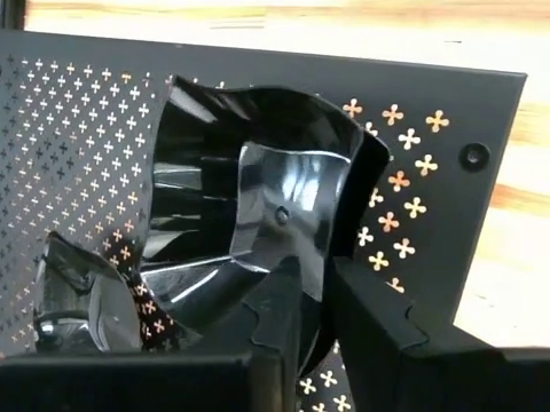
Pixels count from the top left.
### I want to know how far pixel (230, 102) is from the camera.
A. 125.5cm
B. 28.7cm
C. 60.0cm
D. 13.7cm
D

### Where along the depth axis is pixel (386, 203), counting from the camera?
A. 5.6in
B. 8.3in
A

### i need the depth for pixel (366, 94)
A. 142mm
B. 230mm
A

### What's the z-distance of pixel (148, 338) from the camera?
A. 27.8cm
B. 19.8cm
B

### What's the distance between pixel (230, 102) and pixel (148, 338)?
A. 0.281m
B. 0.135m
B

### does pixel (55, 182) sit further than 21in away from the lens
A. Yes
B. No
B

